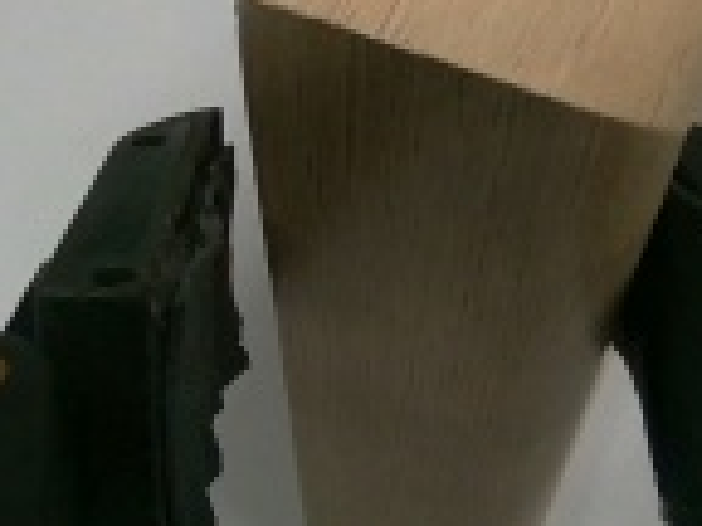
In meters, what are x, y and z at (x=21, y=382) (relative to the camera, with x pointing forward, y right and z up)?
(0.068, -0.021, -0.008)

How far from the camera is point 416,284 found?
0.086 metres

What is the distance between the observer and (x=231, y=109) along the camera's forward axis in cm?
21.8

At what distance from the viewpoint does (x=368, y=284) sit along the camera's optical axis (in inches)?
3.54

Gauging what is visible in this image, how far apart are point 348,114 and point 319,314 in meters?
0.028

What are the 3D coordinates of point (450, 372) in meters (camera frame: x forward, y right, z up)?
(0.095, 0.009, -0.010)

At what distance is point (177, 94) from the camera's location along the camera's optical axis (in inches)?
8.69

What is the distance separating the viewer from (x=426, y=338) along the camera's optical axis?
3.63 inches

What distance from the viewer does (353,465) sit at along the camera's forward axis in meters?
0.122

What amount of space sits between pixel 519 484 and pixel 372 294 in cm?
3.0

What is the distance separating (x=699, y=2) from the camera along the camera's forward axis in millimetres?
71

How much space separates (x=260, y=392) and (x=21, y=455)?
12.3 centimetres

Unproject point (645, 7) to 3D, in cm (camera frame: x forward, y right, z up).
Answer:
(6.9, 2.0, 1.7)

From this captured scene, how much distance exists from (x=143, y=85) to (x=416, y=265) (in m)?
0.151

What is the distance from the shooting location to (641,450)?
0.587 ft

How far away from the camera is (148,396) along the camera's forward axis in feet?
0.243

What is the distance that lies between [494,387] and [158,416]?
0.032m

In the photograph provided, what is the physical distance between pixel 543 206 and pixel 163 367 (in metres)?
0.029
